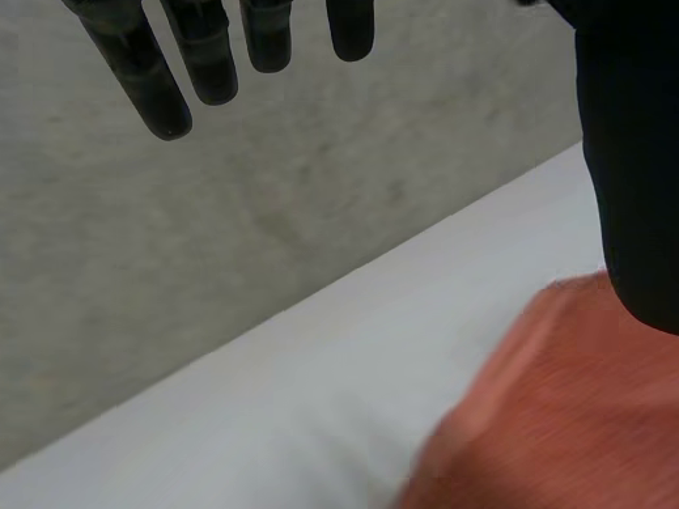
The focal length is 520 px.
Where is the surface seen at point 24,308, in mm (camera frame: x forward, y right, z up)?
(574, -342, -58)

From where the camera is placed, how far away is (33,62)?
21.98 inches

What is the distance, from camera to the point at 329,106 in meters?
0.680

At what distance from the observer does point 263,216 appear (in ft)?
2.168

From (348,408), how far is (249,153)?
373 mm

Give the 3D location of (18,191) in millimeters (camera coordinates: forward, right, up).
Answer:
(564, -341, 67)

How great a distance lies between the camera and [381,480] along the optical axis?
0.305 meters

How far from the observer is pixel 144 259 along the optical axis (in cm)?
61.4

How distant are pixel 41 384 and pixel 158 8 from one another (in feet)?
1.457

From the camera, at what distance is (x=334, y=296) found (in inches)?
25.12

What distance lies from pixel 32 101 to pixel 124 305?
24.1 cm

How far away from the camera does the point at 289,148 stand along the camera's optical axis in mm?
666

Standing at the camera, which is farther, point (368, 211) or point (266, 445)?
point (368, 211)

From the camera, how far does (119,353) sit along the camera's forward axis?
0.612 metres

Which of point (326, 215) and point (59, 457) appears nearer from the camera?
point (59, 457)

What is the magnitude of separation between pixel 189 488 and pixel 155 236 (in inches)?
12.43

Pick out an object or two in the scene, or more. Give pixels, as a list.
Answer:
- towel (629, 444)
